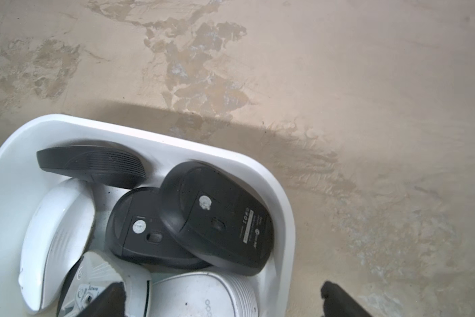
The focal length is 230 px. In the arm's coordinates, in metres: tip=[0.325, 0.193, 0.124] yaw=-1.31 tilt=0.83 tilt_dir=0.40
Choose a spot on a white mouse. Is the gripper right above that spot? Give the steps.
White mouse: pixel (201, 305)
Where the gripper would land: (240, 280)
Gap right in the image ≈ -0.028 m
Gap up in the image ≈ -0.015 m
Image right, in the arm's axes = (cos(yaw), sin(yaw)) = (cos(-1.31), sin(-1.31)) = (0.258, -0.966)
Image up, in the arm's axes = (-sin(yaw), cos(yaw)) = (0.966, 0.258)
Move = gap right · image right + gap up · image up = -0.028 · (0.258, -0.966) + (-0.015) · (0.966, 0.258) = (-0.022, 0.023) m
New position = tip + move = (0.325, 0.193) + (-0.022, 0.023) = (0.303, 0.216) m
Distance to move = √((-0.022)² + 0.023²) = 0.032 m
Lined up (within 0.02 m)? 0.032 ≥ 0.02, so no
